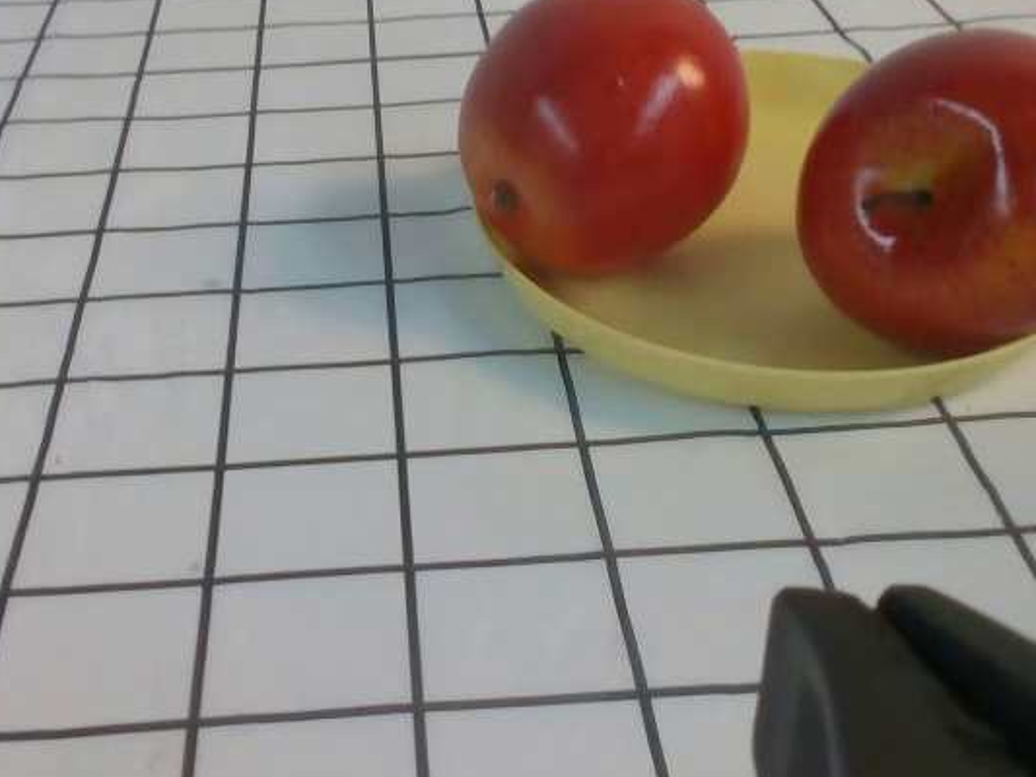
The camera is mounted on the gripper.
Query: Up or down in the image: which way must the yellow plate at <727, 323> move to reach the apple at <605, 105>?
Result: up
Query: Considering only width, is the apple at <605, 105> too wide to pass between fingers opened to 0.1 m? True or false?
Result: false
